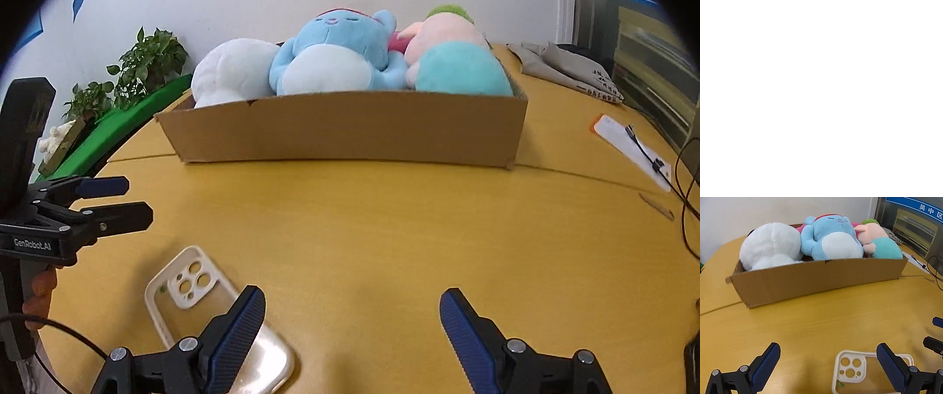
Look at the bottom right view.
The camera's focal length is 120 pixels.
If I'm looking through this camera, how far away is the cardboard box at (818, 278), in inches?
Approx. 9.0 in.
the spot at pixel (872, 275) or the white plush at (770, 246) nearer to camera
The white plush at (770, 246).
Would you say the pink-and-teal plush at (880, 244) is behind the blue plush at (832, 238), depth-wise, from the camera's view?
Yep.
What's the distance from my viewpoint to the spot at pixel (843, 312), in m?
Approx. 0.229 m.
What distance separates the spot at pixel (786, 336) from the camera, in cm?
Approx. 18.9 cm.
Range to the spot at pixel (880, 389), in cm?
Approx. 12.1 cm.
